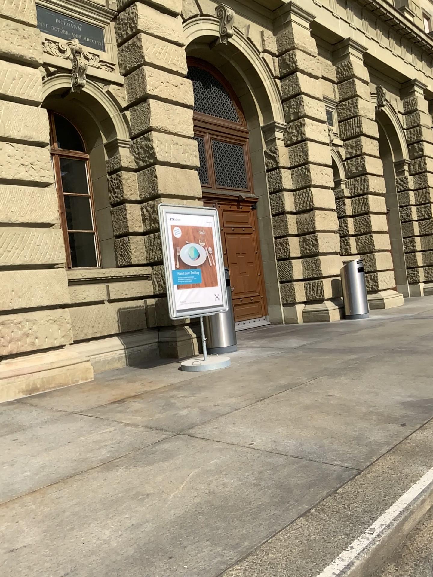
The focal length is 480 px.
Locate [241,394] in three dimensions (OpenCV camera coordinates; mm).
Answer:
(224, 973, 4172)

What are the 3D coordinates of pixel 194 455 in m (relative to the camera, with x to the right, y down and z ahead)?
(-0.13, 1.02, 2.84)

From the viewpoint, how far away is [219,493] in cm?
231

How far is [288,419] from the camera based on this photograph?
336 cm

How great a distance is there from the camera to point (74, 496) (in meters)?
2.46

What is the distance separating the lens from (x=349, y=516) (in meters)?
1.97

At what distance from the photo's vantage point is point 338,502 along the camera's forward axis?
6.86ft

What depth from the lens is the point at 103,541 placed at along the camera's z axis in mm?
1985

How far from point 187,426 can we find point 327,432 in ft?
3.22

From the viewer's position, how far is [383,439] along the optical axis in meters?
2.79

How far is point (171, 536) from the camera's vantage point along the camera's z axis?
1.97m

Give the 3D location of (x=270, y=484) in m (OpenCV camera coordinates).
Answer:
(0.27, 0.98, 2.34)

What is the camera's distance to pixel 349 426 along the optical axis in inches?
122

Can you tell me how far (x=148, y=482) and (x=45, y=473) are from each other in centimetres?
71
